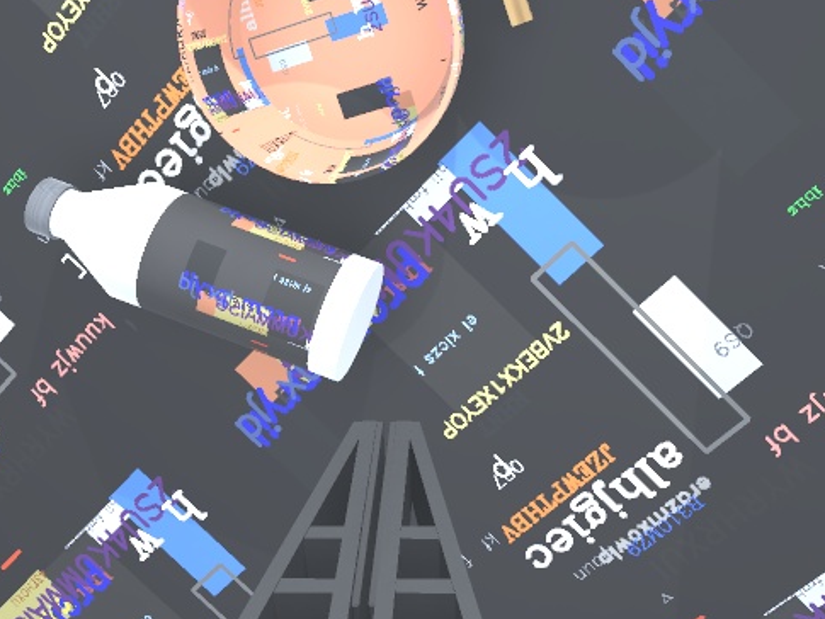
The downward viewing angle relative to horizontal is 66 deg.
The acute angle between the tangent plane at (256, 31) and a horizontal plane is 0 deg.
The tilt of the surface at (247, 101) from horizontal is 73 deg.
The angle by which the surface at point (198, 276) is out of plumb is 76 deg.
